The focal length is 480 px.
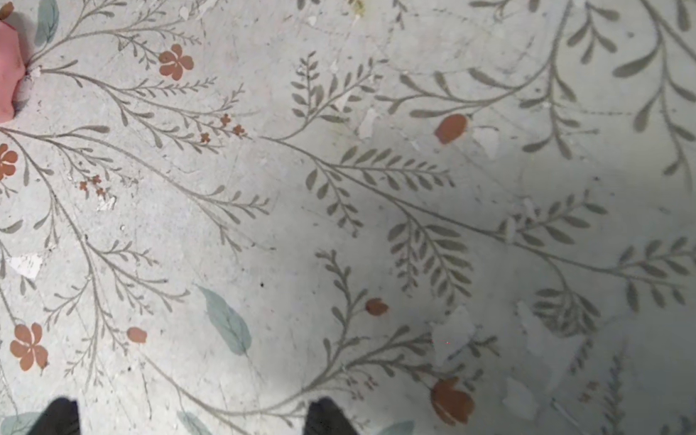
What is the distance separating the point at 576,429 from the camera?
172 millimetres

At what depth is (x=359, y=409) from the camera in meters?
0.172

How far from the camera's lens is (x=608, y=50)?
0.573ft

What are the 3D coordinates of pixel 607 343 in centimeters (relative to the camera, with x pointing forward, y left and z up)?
(17.3, -6.8, -3.2)

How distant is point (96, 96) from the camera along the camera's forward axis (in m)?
0.174

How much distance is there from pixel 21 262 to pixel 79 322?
0.035 meters

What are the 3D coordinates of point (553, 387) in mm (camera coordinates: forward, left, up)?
(172, -54, -44)

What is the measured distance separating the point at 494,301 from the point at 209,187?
0.320 feet

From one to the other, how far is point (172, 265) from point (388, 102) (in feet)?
0.311

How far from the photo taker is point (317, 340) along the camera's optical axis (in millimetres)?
172

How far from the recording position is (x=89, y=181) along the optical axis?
0.173m

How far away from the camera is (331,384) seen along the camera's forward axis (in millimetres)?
172

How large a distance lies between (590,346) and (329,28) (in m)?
0.121

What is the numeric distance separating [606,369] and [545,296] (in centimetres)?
2.2

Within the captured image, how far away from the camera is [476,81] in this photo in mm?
174

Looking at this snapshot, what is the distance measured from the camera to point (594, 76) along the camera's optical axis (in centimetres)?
17.5

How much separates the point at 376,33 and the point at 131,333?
0.137 m

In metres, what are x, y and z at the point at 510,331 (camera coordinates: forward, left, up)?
(0.173, -0.044, -0.031)
